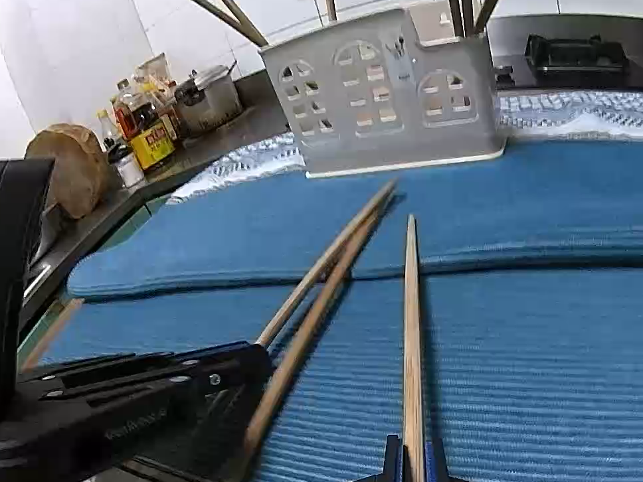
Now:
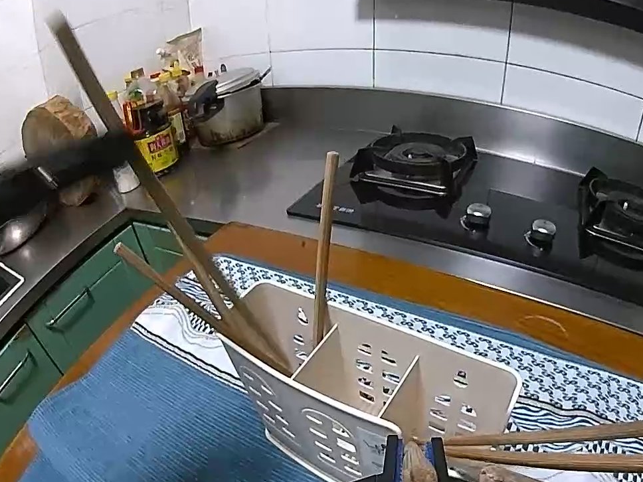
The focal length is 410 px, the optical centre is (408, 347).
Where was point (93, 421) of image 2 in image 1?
[136, 252]
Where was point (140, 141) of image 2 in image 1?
[137, 138]
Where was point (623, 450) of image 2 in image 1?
[622, 115]
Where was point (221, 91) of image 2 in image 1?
[199, 84]
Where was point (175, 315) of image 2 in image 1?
[206, 180]
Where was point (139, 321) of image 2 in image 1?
[173, 196]
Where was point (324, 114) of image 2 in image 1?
hidden
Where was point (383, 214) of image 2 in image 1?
hidden
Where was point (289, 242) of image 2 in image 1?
hidden
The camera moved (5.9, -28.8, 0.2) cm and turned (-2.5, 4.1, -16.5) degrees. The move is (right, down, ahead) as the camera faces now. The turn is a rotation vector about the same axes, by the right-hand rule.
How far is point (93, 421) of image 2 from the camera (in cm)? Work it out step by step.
Same point in image 1: (136, 252)
Lens distortion: too large to triangulate
Depth by eye: about 34.4 cm
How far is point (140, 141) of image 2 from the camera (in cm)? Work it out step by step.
Same point in image 1: (137, 138)
Lens distortion: too large to triangulate
Depth by eye: about 72.6 cm
